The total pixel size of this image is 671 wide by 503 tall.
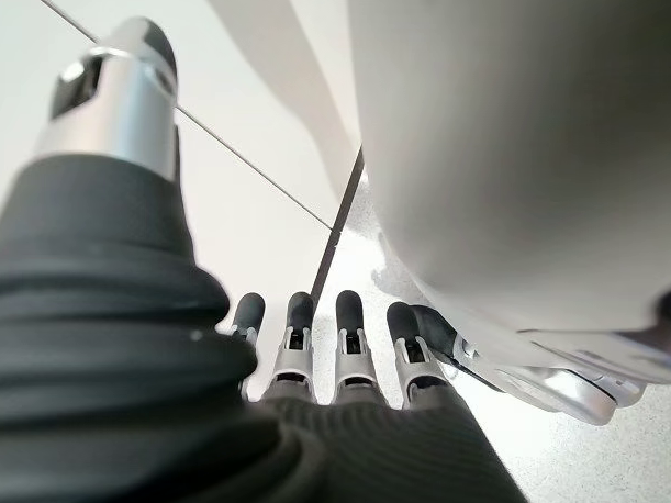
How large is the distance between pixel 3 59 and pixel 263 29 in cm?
21.3

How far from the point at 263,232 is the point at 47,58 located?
238 millimetres

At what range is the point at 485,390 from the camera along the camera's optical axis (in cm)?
49.7

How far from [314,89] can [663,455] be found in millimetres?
610

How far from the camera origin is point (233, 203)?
0.335 metres

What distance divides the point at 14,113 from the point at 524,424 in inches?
23.36

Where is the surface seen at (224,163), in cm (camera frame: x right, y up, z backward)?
(-10.5, 8.3, -31.3)

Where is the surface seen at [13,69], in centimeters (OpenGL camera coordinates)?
(-16.9, 9.6, -16.9)

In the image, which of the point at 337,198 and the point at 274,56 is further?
the point at 337,198

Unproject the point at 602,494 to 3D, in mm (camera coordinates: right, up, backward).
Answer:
(317, -290, -451)

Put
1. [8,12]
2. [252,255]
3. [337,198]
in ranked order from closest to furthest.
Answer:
[8,12] → [252,255] → [337,198]

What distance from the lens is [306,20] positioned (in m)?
0.367

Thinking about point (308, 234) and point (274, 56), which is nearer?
point (274, 56)

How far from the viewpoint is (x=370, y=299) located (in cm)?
55.3

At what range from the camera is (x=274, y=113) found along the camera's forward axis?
357mm

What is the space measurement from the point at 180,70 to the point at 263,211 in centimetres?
16.2

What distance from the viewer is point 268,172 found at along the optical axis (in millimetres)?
371

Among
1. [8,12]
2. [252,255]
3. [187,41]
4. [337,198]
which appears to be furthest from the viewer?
[337,198]

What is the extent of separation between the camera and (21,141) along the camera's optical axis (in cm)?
18.0

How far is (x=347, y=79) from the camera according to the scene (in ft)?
1.549

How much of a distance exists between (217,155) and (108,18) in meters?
0.122

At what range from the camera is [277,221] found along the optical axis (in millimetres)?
408
